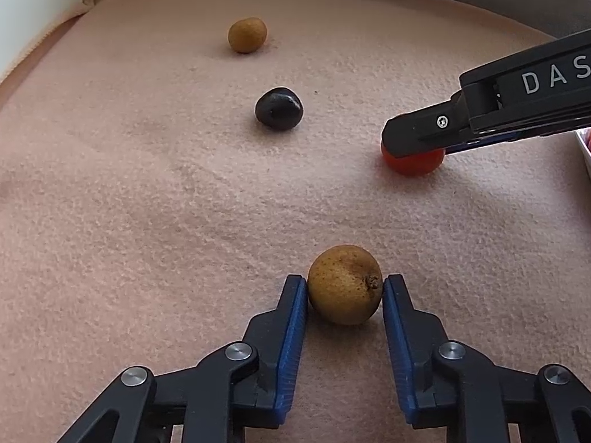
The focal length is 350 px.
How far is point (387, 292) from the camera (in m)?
0.11
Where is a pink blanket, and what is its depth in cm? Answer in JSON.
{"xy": [125, 244], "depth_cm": 11.9}
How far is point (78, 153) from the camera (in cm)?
13.8
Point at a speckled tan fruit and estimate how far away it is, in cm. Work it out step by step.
Location: (345, 284)
Edges: (345, 244), (345, 326)
Span in pixels = 326 - 244 = 82 px
Actual span ≈ 2.8 cm
Depth = focal length · actual span / span in pixels = 350 · 2.8 / 82 = 12.0 cm
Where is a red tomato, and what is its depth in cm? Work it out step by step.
Location: (412, 160)
Edges: (383, 159), (440, 164)
Span in pixels = √((440 - 383)² + (164 - 159)²) = 57 px
Actual span ≈ 2.9 cm
Depth = focal length · actual span / span in pixels = 350 · 2.9 / 57 = 17.8 cm
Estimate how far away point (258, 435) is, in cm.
9.0
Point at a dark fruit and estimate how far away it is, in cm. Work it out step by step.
Location: (279, 108)
Edges: (264, 125), (295, 94)
Span in pixels = √((295 - 264)² + (125 - 94)²) = 44 px
Actual span ≈ 2.3 cm
Depth = focal length · actual span / span in pixels = 350 · 2.3 / 44 = 18.3 cm
